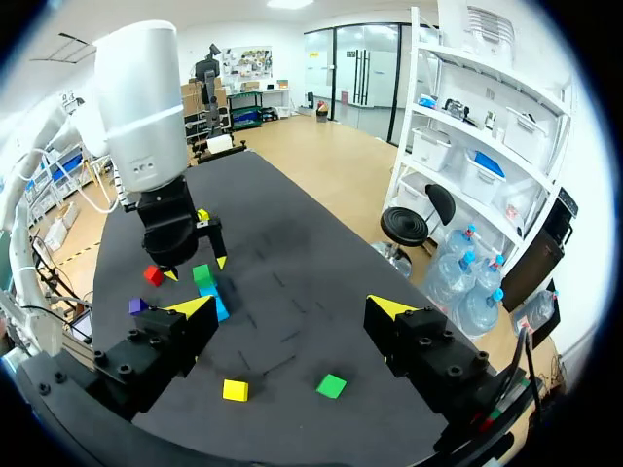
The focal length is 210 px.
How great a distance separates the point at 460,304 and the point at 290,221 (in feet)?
3.171

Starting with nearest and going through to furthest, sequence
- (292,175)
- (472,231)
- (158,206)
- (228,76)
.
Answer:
1. (158,206)
2. (472,231)
3. (292,175)
4. (228,76)

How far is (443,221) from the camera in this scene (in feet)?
2.959

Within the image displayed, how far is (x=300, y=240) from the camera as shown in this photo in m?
0.464

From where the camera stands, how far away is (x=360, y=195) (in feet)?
6.330

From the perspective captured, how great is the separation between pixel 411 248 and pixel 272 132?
2.913 m

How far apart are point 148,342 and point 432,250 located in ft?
5.555

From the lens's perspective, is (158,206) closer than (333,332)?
Yes

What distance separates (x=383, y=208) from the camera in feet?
5.442

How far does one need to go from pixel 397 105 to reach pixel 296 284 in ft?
11.016

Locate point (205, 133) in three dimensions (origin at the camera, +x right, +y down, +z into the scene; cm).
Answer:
(-158.6, -160.1, 302.8)

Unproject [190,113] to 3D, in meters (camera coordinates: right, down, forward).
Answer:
(-1.919, -2.022, 2.889)

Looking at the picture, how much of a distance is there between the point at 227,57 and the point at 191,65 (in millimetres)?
770

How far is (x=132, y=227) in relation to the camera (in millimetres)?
489

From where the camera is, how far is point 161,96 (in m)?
0.134

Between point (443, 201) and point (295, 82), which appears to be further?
point (295, 82)

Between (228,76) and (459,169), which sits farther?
(228,76)

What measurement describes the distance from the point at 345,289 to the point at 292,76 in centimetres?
491.1

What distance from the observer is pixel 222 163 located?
75.7cm

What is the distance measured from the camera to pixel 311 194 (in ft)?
6.343

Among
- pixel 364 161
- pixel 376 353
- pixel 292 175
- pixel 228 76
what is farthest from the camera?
pixel 228 76

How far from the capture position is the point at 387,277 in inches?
15.28

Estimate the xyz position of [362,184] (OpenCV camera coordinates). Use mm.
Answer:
(679, -448, 2070)
